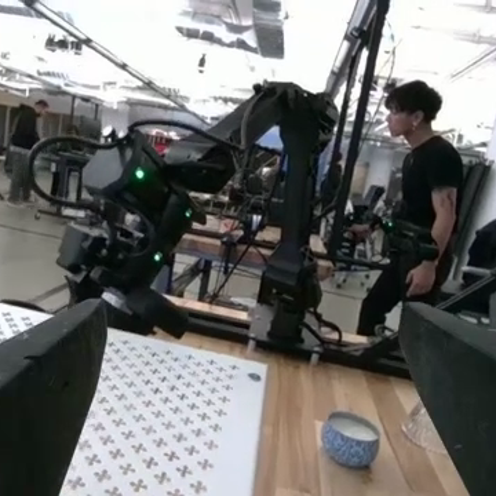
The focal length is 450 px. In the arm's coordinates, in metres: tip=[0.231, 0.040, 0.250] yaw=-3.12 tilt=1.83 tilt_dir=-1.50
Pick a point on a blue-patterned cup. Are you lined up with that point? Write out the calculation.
Blue-patterned cup: pixel (350, 434)
Spot straight below the gripper: below the image
Error right in the image ≈ 0.168 m
Error up in the image ≈ 0.355 m
Image right, in the arm's axes = (cos(yaw), sin(yaw)) = (cos(-3.12), sin(-3.12)) = (-1.000, -0.022)
Image up, in the arm's axes = (-sin(yaw), cos(yaw)) = (0.022, -1.000)
Move = error right * image right + error up * image up = 0.168 * (-1.000, -0.022) + 0.355 * (0.022, -1.000) = (-0.160, -0.359) m
New position = tip + move = (0.231, 0.040) + (-0.160, -0.359) = (0.071, -0.319) m
Length of the move = sqrt((-0.160)^2 + (-0.359)^2) = 0.393 m
Lined up (within 0.02 m)? 0.393 >= 0.02, so no
